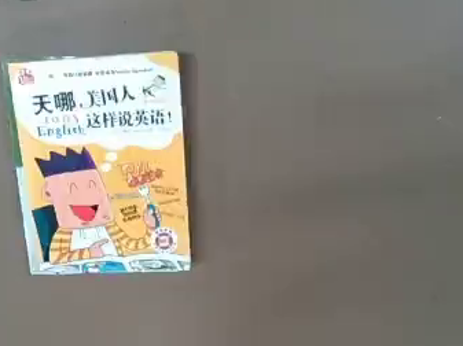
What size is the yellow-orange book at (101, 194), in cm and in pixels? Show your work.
True size ≈ 23.7 cm
Opposite edges: (92, 57), (107, 272)
Size in the image = √((107 - 92)² + (272 - 57)²) = 216 px
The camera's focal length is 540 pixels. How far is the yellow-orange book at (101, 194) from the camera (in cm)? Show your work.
Distance = focal length · true size / size in the image = 540 · 23.7 / 216 = 59.2 cm
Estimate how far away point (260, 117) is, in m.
0.576
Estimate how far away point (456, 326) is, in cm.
64.1
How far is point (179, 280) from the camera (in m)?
0.637
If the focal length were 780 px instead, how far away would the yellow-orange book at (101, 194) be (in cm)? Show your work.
Distance = focal length · true size / size in the image = 780 · 23.7 / 216 = 85.6 cm
